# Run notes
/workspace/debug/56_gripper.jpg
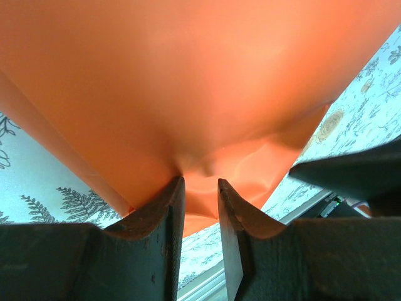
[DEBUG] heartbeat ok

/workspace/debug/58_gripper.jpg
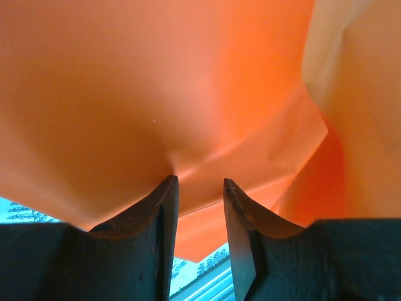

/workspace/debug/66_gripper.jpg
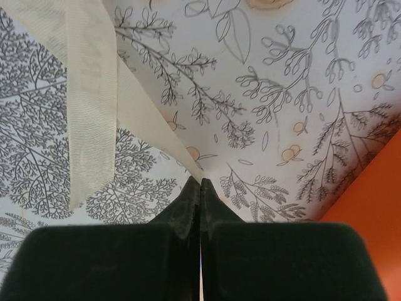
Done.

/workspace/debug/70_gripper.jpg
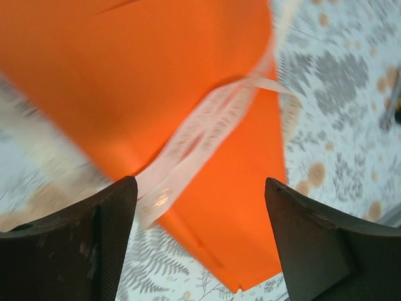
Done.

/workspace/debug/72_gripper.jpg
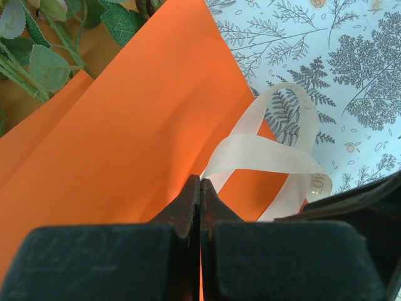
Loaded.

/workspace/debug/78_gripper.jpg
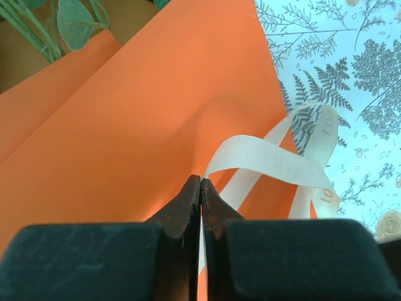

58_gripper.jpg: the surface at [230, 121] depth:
14.3 cm.
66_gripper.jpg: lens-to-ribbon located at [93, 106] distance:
12.6 cm.
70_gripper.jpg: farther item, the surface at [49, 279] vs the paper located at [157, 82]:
The paper located at [157, 82].
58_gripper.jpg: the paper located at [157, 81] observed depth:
11.0 cm.
